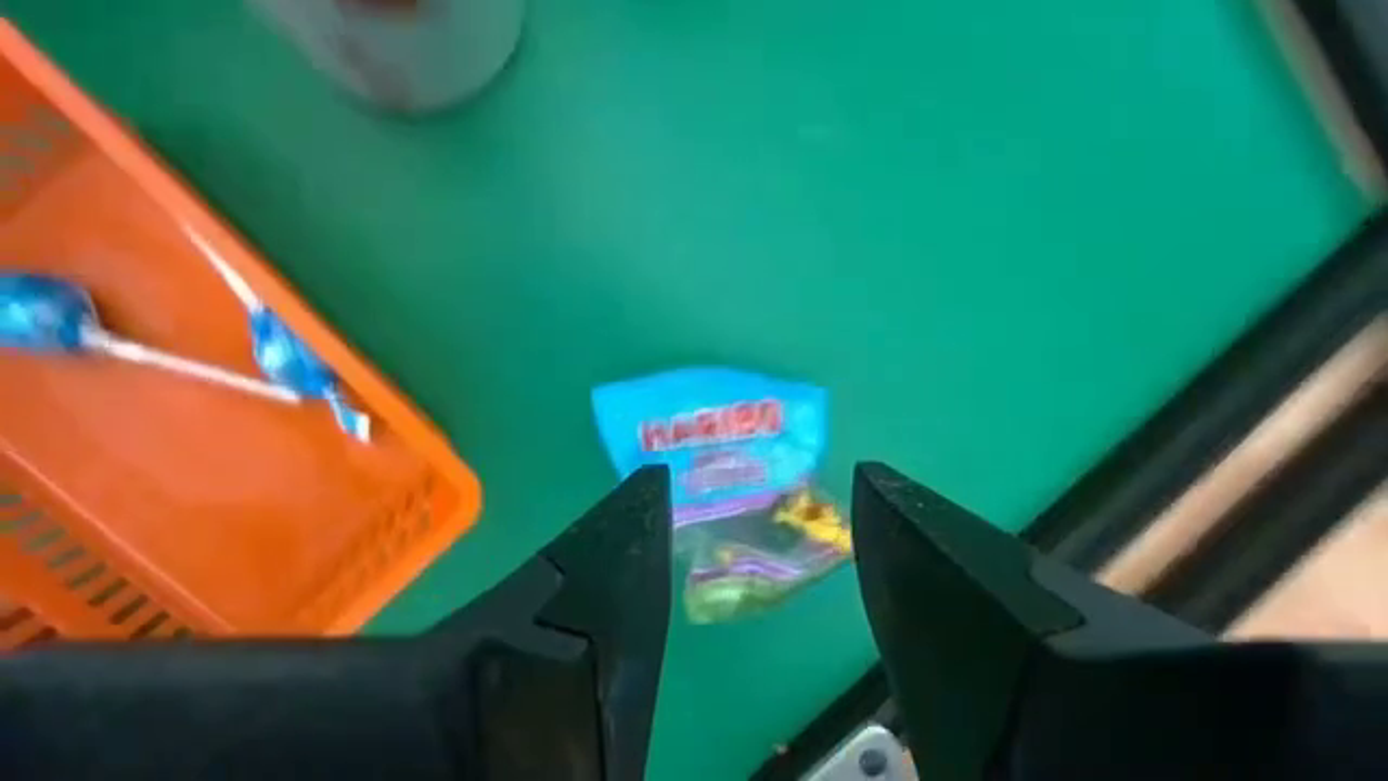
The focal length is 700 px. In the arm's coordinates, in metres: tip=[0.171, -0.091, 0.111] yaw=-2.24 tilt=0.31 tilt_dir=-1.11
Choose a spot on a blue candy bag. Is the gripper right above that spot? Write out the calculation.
Blue candy bag: pixel (716, 434)
Spot straight below the gripper: (678, 419)
Error right in the picture: about 0.012 m
Error up in the picture: about -0.006 m
Picture right, in the arm's axes = (cos(yaw), sin(yaw)) = (cos(-2.24), sin(-2.24)) = (-0.620, -0.784)
Picture up, in the arm's axes = (-sin(yaw), cos(yaw)) = (0.784, -0.620)
Move = error right * picture right + error up * picture up = 0.012 * (-0.620, -0.784) + (-0.006) * (0.784, -0.620) = (-0.012, -0.006) m
Goal = tip + move = (0.171, -0.091) + (-0.012, -0.006) = (0.159, -0.097) m
Distance to move = sqrt((-0.012)^2 + (-0.006)^2) = 0.013 m
Lined up (within 0.02 m)? 0.013 < 0.02, so yes
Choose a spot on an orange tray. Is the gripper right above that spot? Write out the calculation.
Orange tray: pixel (150, 434)
Spot straight below the gripper: (678, 419)
Error right in the picture: about -0.151 m
Error up in the picture: about -0.004 m
Picture right, in the arm's axes = (cos(yaw), sin(yaw)) = (cos(-2.24), sin(-2.24)) = (-0.620, -0.784)
Picture up, in the arm's axes = (-sin(yaw), cos(yaw)) = (0.784, -0.620)
Move = error right * picture right + error up * picture up = -0.151 * (-0.620, -0.784) + (-0.004) * (0.784, -0.620) = (0.090, 0.121) m
Goal = tip + move = (0.171, -0.091) + (0.090, 0.121) = (0.261, 0.030) m
Distance to move = sqrt(0.090^2 + 0.121^2) = 0.151 m
Lined up (within 0.02 m)? 0.151 >= 0.02, so no
